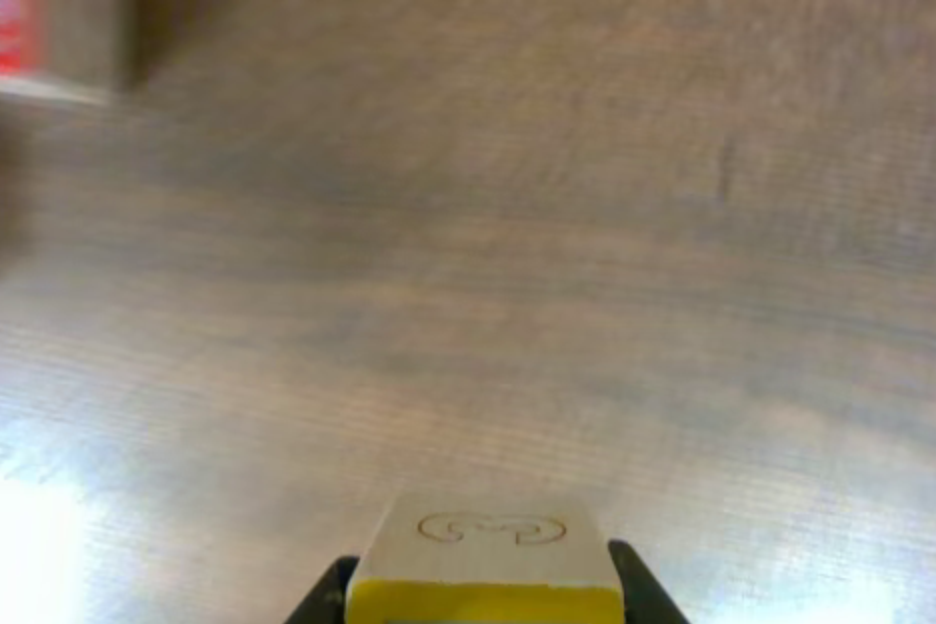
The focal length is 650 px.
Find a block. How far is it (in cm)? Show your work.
Position in the image: (483, 611)
Opposite edges: (347, 608), (623, 608)
Apparent span = 623 - 347 = 276 px
Physical span ≈ 3.0 cm
Distance = focal length · physical span / apparent span = 650 · 3.0 / 276 = 7.1 cm
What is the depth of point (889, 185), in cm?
14.2
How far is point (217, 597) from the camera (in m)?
0.177
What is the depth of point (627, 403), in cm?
15.7
